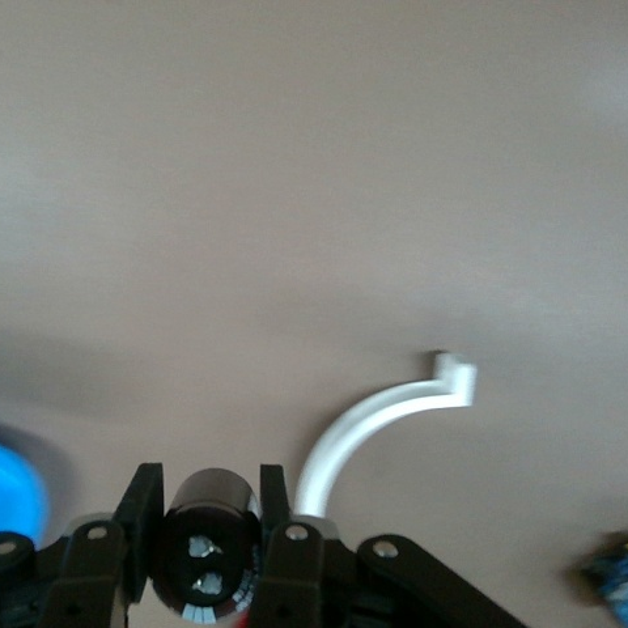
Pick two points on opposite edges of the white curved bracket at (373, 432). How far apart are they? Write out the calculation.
Actual size ≈ 12.6 cm
Endpoints: (297, 491), (468, 362)
Size in the image = √((468 − 297)² + (491 − 362)²) = 214 px
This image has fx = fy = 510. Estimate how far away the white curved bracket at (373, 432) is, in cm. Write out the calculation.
Depth = focal length × actual size / size in the image = 510 × 12.6 / 214 = 30.0 cm
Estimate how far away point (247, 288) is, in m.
0.300
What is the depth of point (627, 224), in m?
0.300
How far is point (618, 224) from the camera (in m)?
0.300
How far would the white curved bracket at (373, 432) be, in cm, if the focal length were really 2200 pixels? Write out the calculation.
Depth = focal length × actual size / size in the image = 2200 × 12.6 / 214 = 129.5 cm
